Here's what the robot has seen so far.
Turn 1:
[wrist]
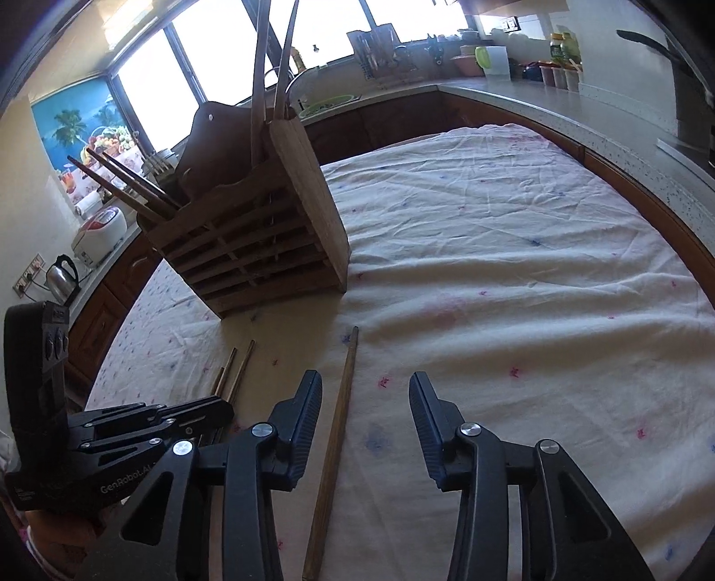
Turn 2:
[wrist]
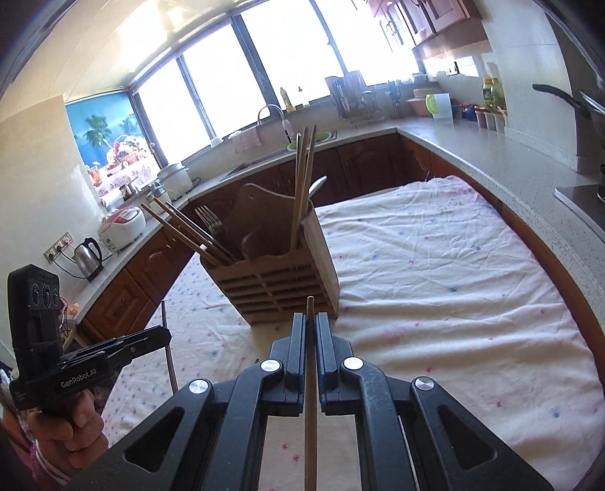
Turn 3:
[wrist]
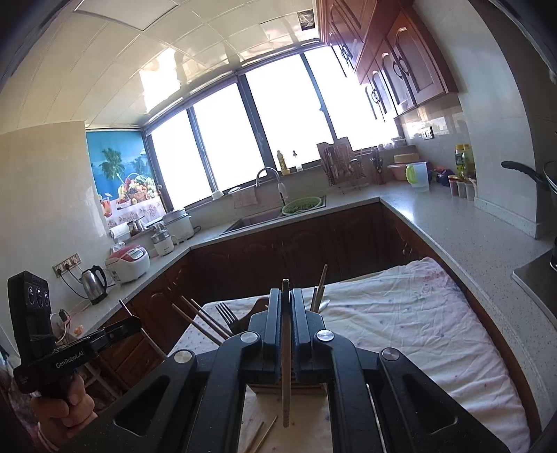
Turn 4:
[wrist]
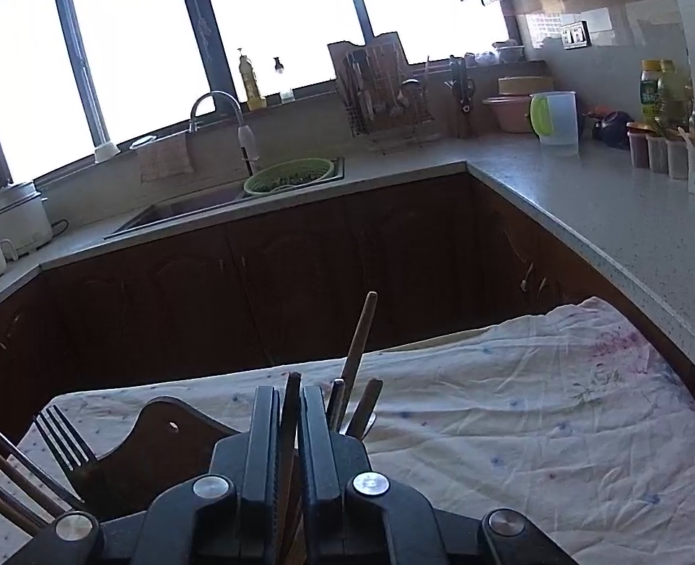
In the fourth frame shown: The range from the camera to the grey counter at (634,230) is 544 mm.
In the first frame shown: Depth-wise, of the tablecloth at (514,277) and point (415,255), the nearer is the tablecloth at (514,277).
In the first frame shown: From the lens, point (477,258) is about 191 mm away.
